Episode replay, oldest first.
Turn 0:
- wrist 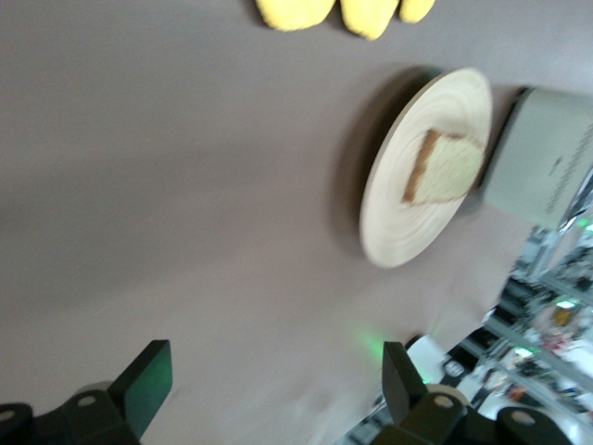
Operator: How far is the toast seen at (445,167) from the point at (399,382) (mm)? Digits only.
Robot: 492
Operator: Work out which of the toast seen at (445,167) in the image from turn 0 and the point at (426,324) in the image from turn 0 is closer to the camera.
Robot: toast seen at (445,167) in the image from turn 0
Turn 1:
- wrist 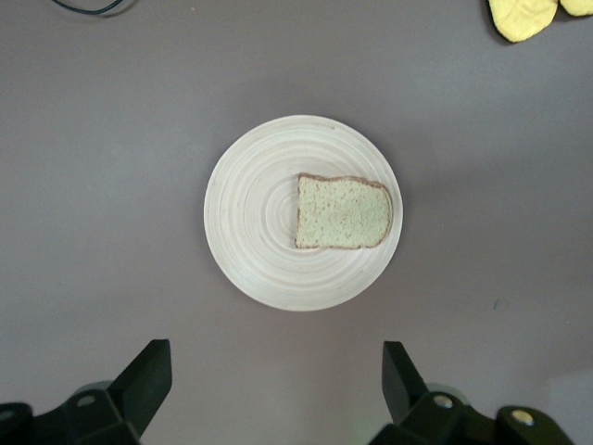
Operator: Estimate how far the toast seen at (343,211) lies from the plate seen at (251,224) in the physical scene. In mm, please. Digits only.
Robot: 146
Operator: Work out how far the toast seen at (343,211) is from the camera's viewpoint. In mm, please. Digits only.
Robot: 551
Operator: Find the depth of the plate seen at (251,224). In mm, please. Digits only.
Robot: 574
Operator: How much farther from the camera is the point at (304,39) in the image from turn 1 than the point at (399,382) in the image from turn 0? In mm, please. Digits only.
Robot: 410
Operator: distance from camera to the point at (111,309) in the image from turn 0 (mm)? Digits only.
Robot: 330
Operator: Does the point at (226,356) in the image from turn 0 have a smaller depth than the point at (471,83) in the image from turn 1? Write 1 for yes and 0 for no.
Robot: 1
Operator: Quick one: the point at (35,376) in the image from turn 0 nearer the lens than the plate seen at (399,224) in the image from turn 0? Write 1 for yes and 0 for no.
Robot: 1
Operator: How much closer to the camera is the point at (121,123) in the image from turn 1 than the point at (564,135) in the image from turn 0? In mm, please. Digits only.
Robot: 85
